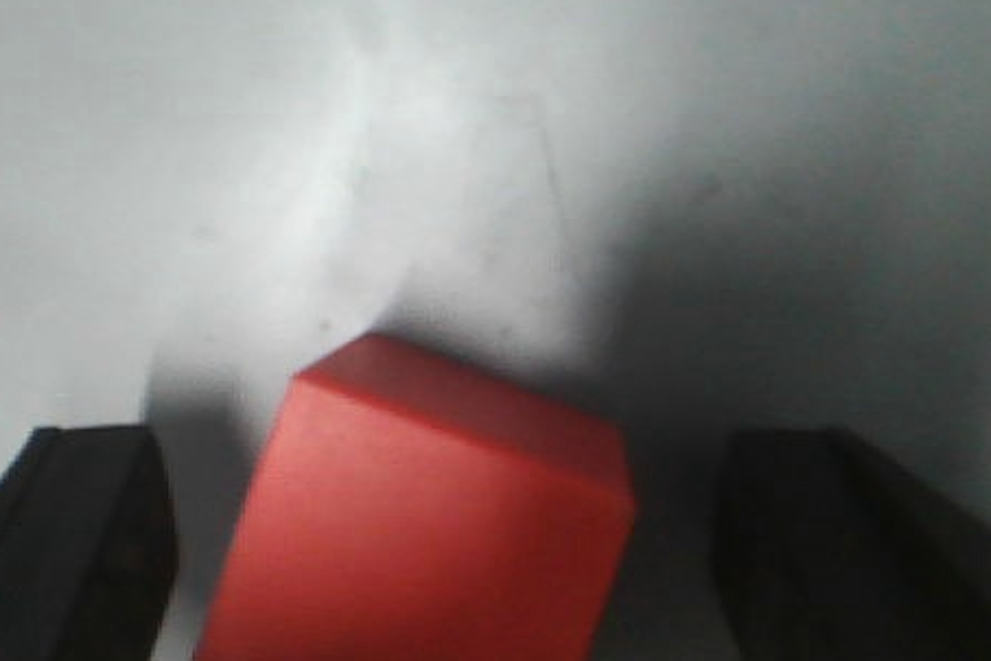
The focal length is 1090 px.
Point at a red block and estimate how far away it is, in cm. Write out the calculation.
Position in the image: (436, 517)
Endpoints: (244, 512), (590, 637)
Size in pixels = √((590 - 244)² + (637 - 512)²) = 368 px
Physical size ≈ 3.2 cm
Distance from the camera = focal length · physical size / size in pixels = 1090 · 3.2 / 368 = 9.5 cm
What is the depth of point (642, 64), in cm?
12.4
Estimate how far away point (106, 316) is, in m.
0.138
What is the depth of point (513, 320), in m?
0.128
